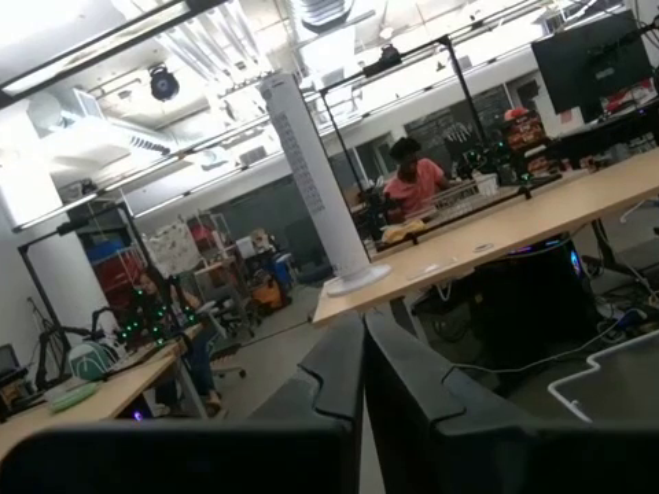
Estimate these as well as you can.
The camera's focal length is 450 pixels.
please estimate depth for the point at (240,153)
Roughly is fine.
4.94 m

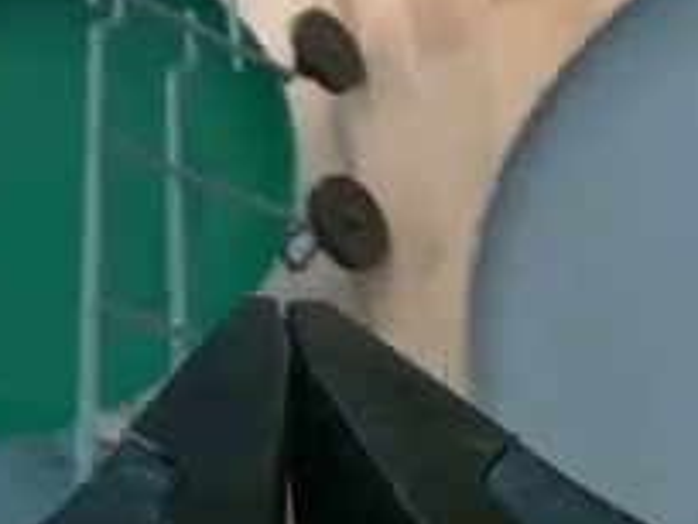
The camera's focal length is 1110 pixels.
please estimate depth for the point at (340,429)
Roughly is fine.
0.08 m

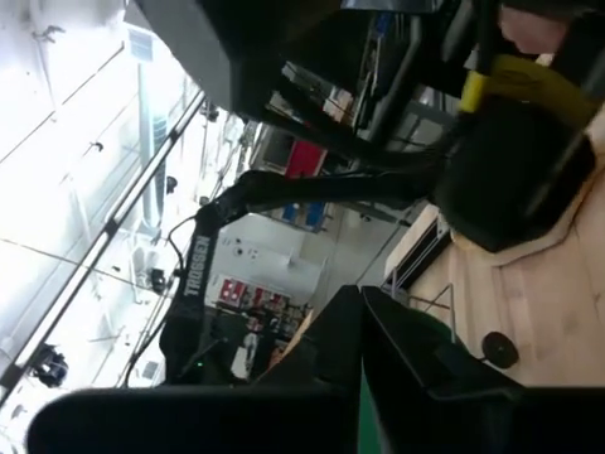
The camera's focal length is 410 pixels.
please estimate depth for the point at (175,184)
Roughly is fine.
4.90 m

